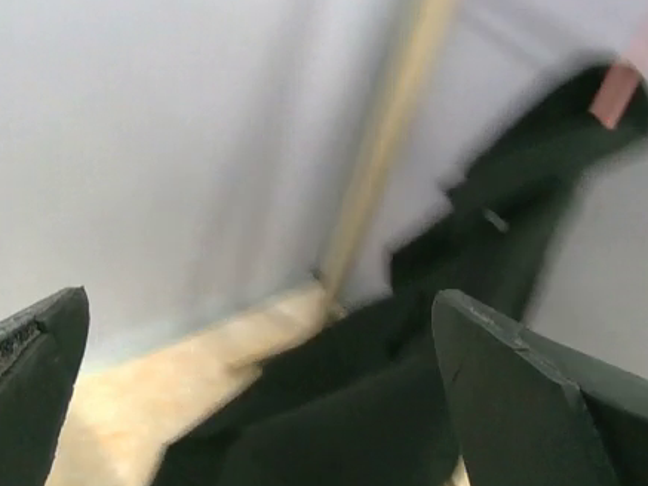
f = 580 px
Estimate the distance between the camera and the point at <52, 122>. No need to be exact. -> 48cm
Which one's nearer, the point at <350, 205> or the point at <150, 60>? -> the point at <150, 60>
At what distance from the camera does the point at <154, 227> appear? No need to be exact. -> 65cm
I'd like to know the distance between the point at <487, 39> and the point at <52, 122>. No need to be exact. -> 45cm
